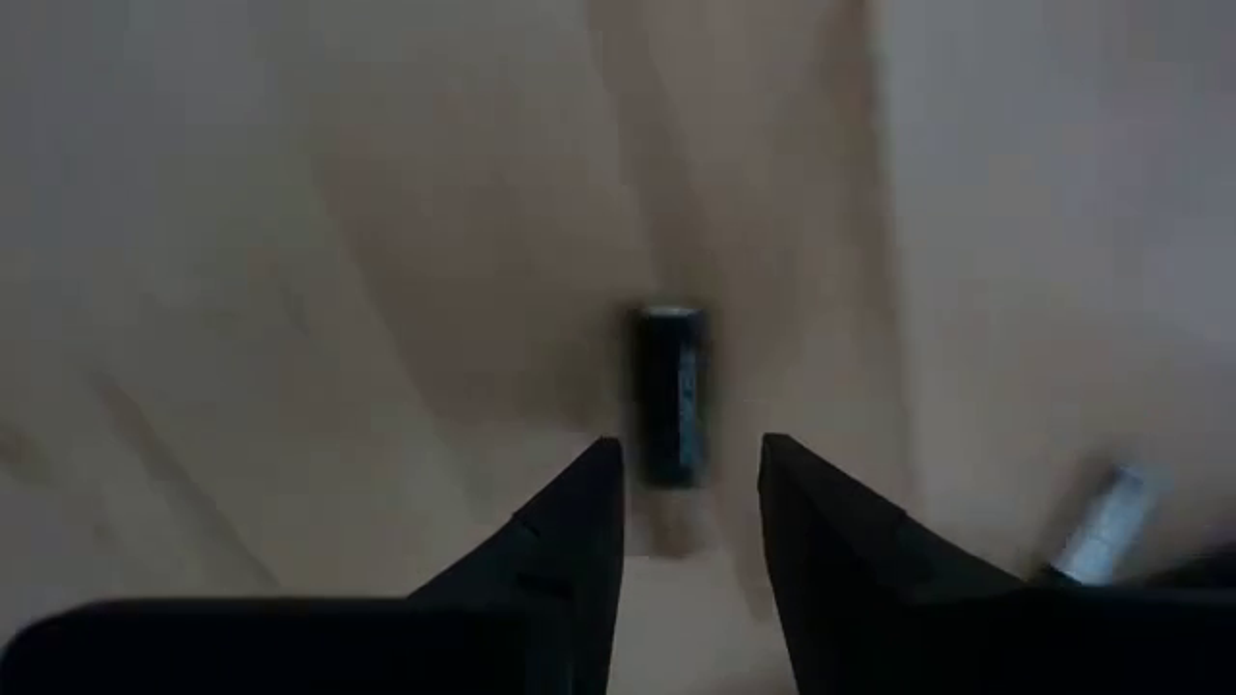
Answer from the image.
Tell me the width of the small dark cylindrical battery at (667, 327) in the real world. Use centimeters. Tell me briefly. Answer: Close to 1.2 centimeters.
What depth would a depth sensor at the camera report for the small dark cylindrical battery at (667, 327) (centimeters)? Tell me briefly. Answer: Estimated at 11.0 centimeters.
